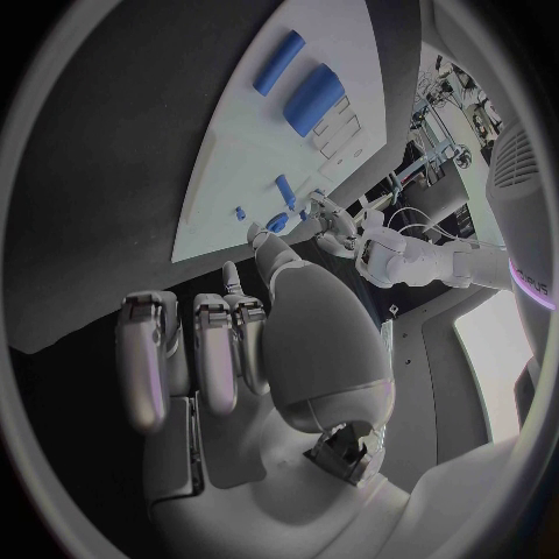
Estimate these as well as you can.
Let me know the depth of the spot at 299,205.
1: 8.6 inches
2: 14.6 inches
2
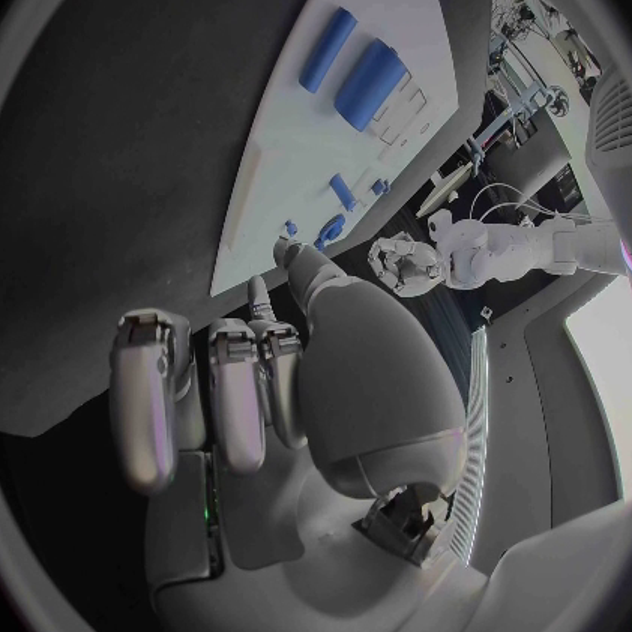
Let me know the depth of the spot at 240,126.
1: 4.6 inches
2: 3.0 inches
1
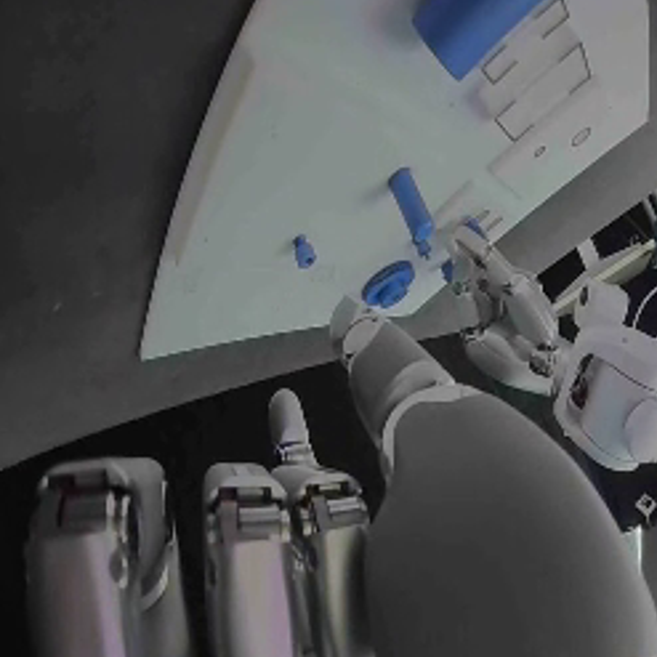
Let me know the depth of the spot at 230,107.
1: 5.6 inches
2: 8.2 inches
3: 12.0 inches
1
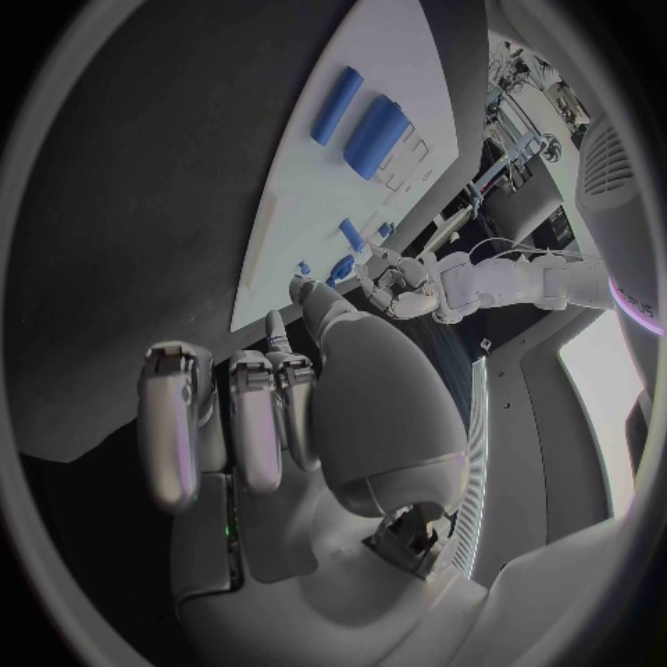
Let me know the depth of the spot at 474,402.
1: 40.2 inches
2: 160.8 inches
3: 80.4 inches
4: 20.1 inches
3
